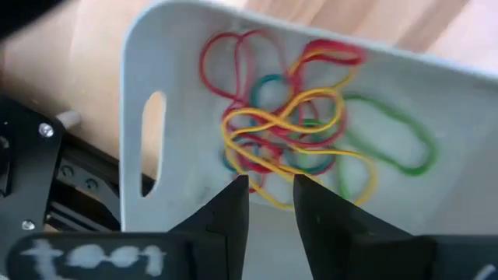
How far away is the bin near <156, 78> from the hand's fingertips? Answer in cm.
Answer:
Around 6.9 cm
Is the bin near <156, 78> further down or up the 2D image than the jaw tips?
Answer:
Up
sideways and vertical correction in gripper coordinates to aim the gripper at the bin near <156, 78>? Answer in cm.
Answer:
Left by 5.0 cm, up by 4.5 cm
